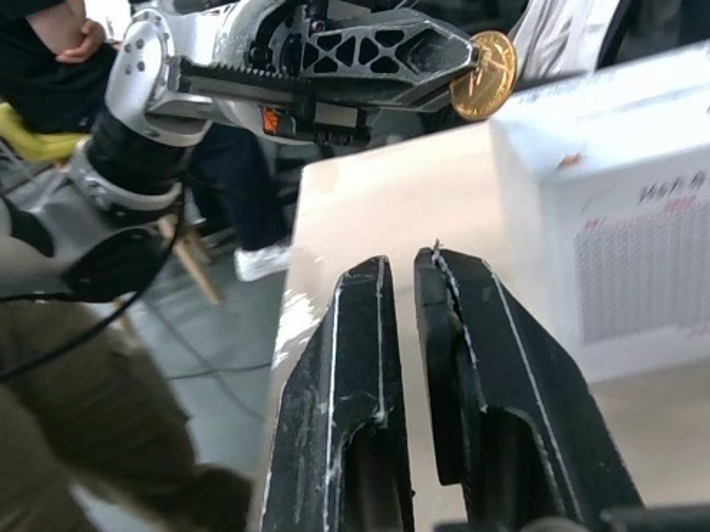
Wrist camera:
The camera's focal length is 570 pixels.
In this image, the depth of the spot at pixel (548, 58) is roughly 123.5 centimetres.
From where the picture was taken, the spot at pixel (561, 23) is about 121.7 centimetres away.
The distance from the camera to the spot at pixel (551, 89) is 36.1 centimetres.
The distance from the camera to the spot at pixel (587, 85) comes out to 35.1 centimetres.
